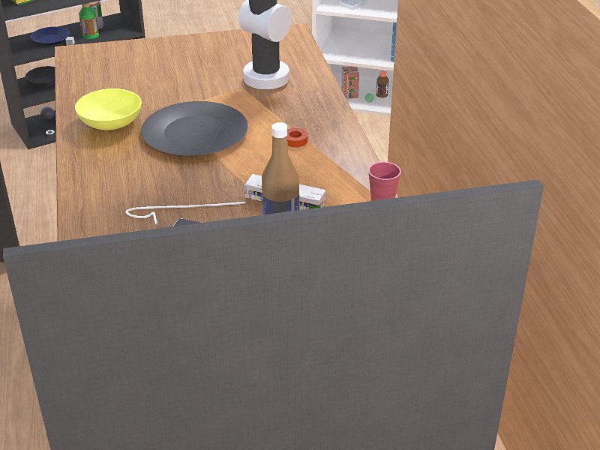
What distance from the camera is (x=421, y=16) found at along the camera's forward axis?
2.715 meters

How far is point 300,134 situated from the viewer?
7.613 feet

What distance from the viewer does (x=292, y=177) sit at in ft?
6.014

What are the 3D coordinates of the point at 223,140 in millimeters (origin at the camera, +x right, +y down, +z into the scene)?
(-191, -210, 2305)

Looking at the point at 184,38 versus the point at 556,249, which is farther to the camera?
the point at 184,38

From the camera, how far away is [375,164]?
207.0cm

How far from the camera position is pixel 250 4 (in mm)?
2427

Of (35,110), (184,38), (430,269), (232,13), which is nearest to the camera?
(430,269)

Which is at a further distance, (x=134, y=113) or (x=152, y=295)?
(x=134, y=113)

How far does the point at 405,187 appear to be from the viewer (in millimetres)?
3104

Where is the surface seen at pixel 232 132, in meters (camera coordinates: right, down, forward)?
(-0.171, -0.233, 2.334)

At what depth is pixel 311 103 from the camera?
8.113 feet

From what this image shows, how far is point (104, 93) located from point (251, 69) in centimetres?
40.8

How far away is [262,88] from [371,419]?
117.7cm

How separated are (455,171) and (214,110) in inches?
27.63

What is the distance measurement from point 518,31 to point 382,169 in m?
0.434

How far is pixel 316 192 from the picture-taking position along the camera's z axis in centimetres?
207.1
